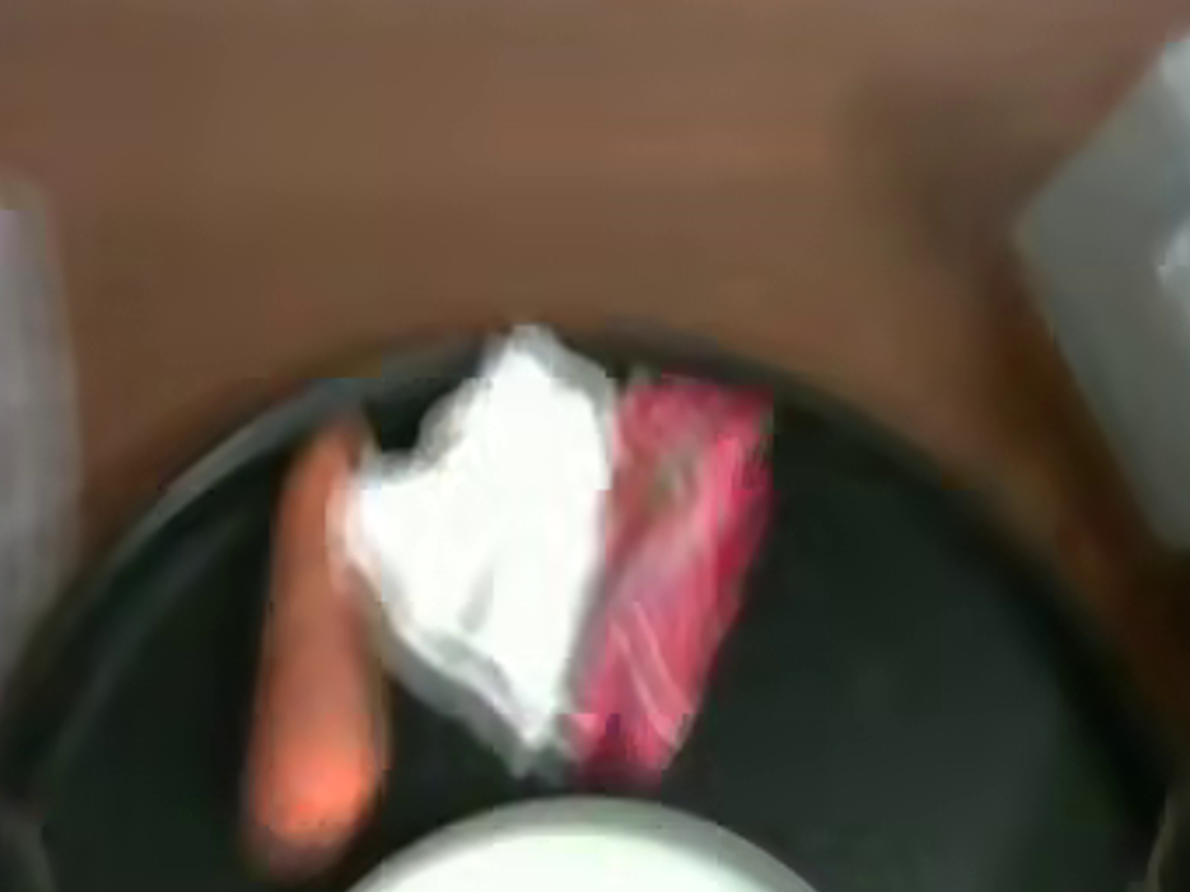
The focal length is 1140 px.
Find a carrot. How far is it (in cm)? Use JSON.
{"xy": [316, 690], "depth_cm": 31.2}
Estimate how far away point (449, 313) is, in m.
0.426
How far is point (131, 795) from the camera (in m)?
0.314
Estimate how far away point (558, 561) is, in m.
0.365
